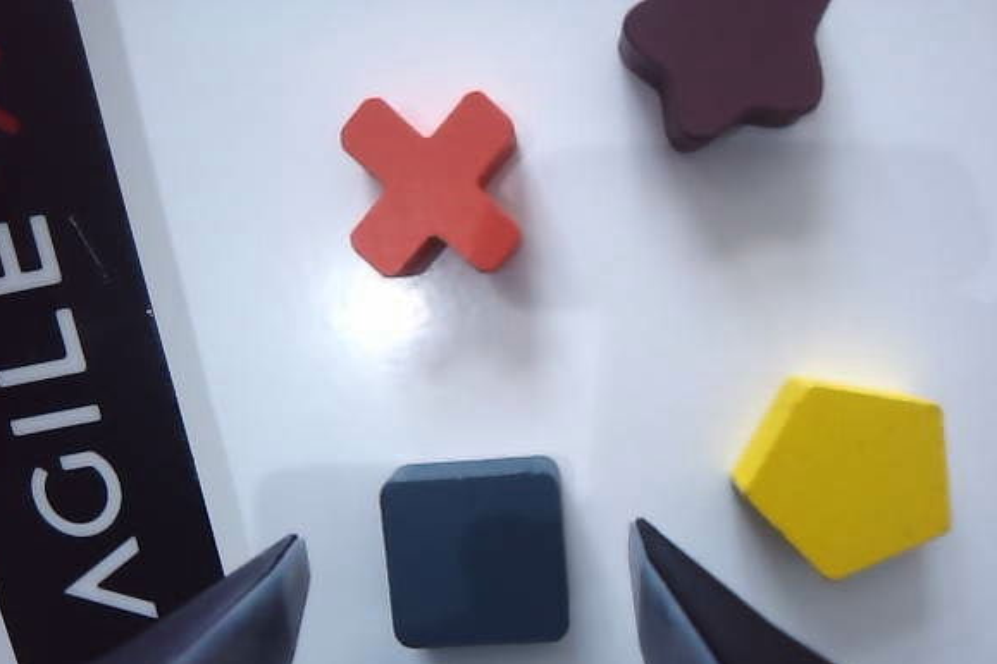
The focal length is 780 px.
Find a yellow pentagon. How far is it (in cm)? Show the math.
Position in the image: (846, 475)
Endpoints: (827, 576), (859, 386)
Apparent span = sqrt((859 - 827)**2 + (576 - 386)**2) = 193 px
True span ~ 3.4 cm
Distance from the camera = focal length * true span / apparent span = 780 * 3.4 / 193 = 13.7 cm
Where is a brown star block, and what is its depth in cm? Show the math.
Position in the image: (722, 66)
Endpoints: (637, 76), (822, 76)
Apparent span = 822 - 637 = 185 px
True span ~ 3.0 cm
Distance from the camera = focal length * true span / apparent span = 780 * 3.0 / 185 = 12.6 cm
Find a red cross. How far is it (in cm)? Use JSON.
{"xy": [431, 183], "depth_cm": 13.2}
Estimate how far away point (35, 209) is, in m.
0.188
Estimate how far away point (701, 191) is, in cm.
13.9
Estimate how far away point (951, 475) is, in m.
0.141
